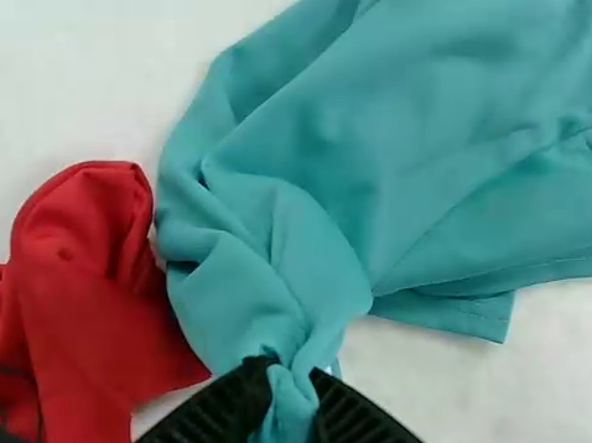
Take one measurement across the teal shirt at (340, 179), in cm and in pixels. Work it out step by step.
True size ≈ 15.8 cm
Edge pixels: (238, 43), (455, 331)
Size in pixels = √((455 - 238)² + (331 - 43)²) = 361 px
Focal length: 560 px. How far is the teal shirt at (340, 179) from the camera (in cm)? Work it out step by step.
Distance from the camera = focal length × true size / size in pixels = 560 × 15.8 / 361 = 24.5 cm
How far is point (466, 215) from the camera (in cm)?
23.8
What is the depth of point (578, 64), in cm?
23.3
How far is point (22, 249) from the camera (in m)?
0.213
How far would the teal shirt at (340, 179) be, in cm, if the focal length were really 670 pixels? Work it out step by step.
Distance from the camera = focal length × true size / size in pixels = 670 × 15.8 / 361 = 29.3 cm
